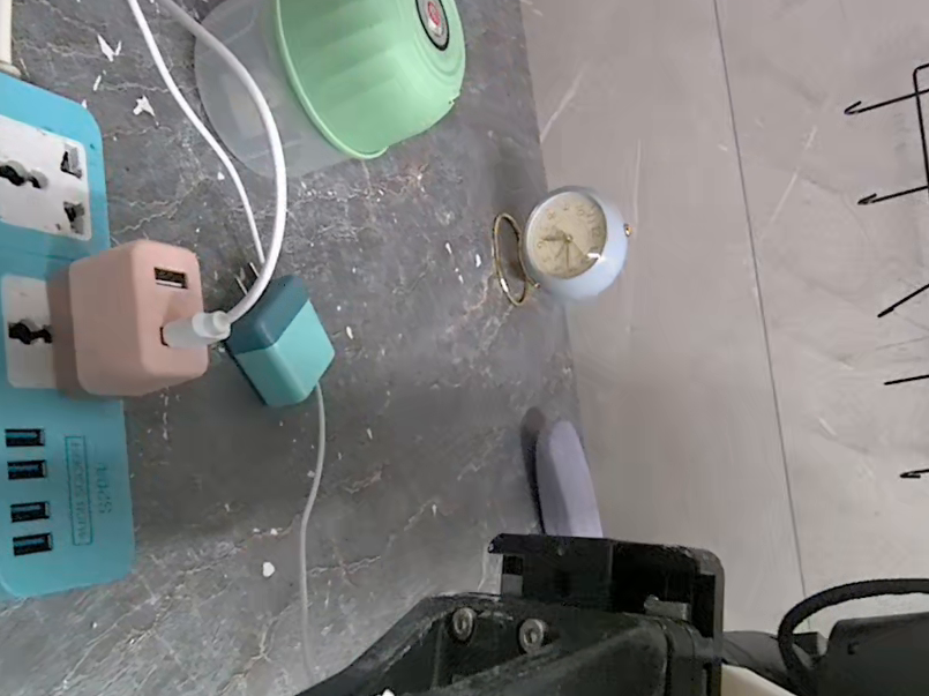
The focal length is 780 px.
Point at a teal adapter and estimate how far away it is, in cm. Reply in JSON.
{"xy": [279, 345], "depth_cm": 35.7}
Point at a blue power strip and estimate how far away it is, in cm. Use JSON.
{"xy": [10, 172], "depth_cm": 25.2}
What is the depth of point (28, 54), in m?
0.294
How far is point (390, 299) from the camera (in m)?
0.496
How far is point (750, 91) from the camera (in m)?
0.738
